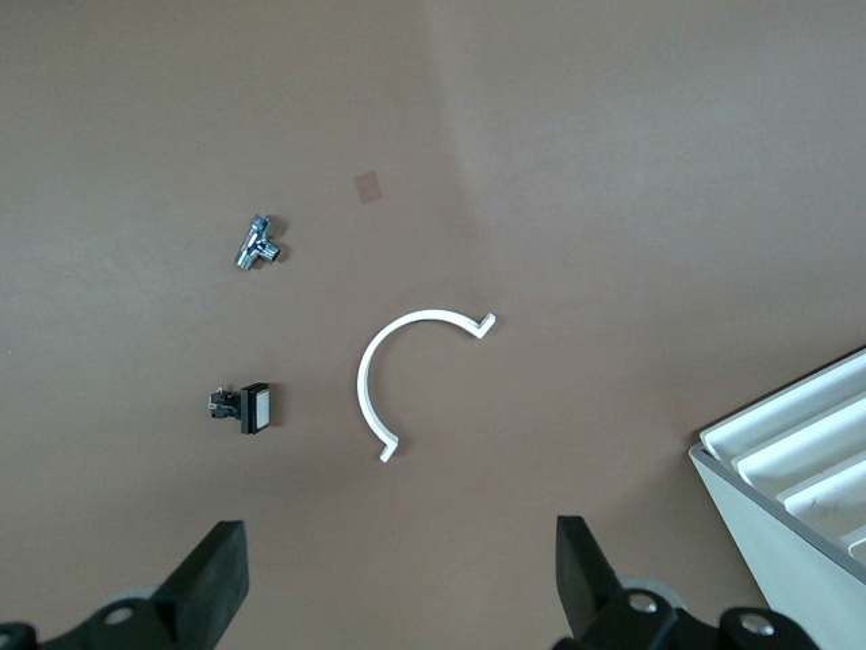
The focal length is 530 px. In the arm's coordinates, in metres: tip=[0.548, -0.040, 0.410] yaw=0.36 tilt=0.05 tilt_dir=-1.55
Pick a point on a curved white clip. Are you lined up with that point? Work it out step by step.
Curved white clip: pixel (430, 314)
Going straight down, the gripper lands at: (434, 336)
Offset right in the picture ≈ -0.003 m
Offset up in the picture ≈ 0.025 m
Picture right, in the arm's axes = (cos(yaw), sin(yaw)) = (cos(0.36), sin(0.36)) = (0.936, 0.352)
Picture up, in the arm's axes = (-sin(yaw), cos(yaw)) = (-0.352, 0.936)
Move = offset right * picture right + offset up * picture up = -0.003 * (0.936, 0.352) + 0.025 * (-0.352, 0.936) = (-0.012, 0.022) m
Target = tip + move = (0.548, -0.040) + (-0.012, 0.022) = (0.536, -0.018) m
Distance to move = sqrt((-0.012)^2 + 0.022^2) = 0.025 m
Lined up (within 0.02 m)? 0.025 >= 0.02, so no
